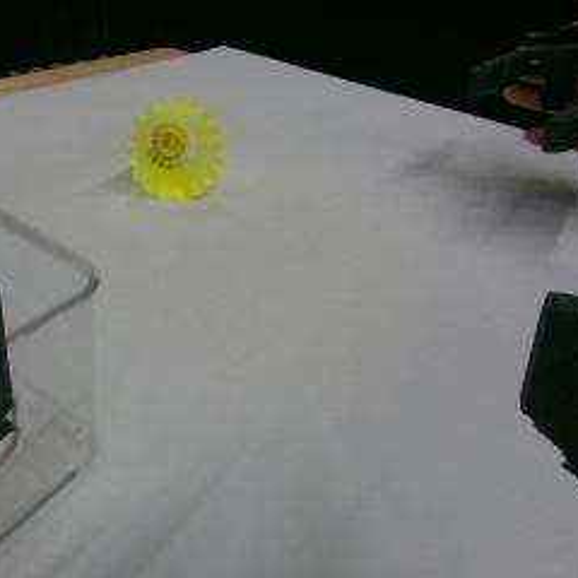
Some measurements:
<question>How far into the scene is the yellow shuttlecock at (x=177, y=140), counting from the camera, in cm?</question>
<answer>34 cm</answer>
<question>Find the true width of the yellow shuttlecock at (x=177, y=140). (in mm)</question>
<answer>64 mm</answer>
